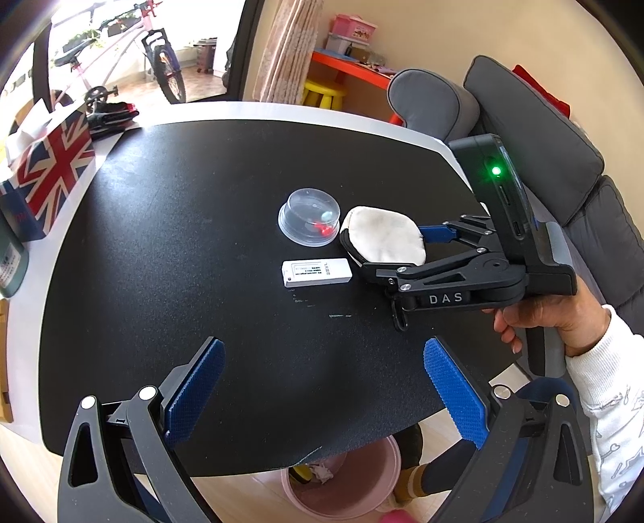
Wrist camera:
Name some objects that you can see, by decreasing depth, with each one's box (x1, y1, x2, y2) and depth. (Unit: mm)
1. yellow stool: [302, 78, 347, 111]; 1101 mm
2. clear plastic container: [278, 188, 340, 247]; 211 mm
3. small white box: [282, 258, 352, 288]; 196 mm

